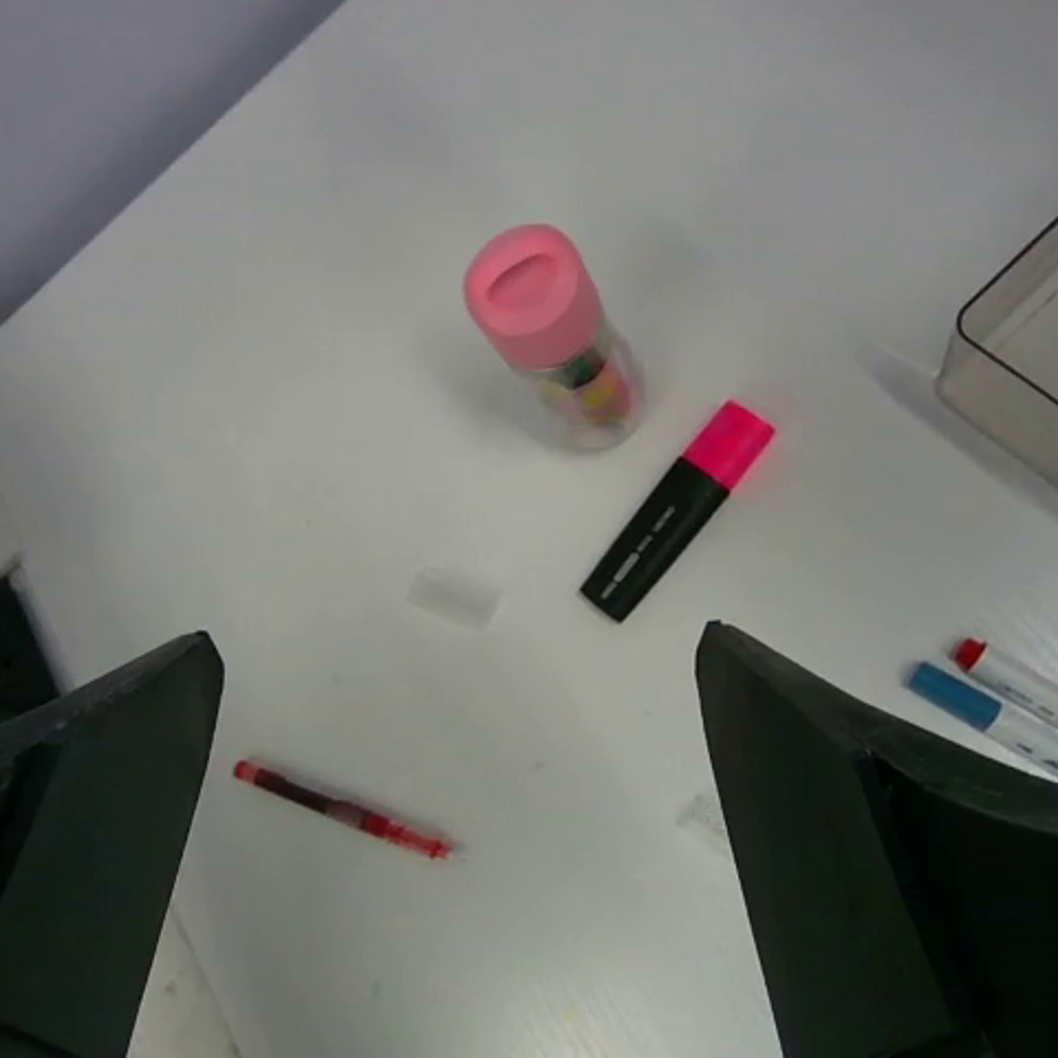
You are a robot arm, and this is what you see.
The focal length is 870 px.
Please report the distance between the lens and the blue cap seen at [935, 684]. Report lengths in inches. 12.8
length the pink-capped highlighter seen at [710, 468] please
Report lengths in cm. 10.4
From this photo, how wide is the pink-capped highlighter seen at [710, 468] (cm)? 2.6
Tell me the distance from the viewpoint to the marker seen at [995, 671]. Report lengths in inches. 12.7
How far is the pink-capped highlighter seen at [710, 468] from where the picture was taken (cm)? 36.2
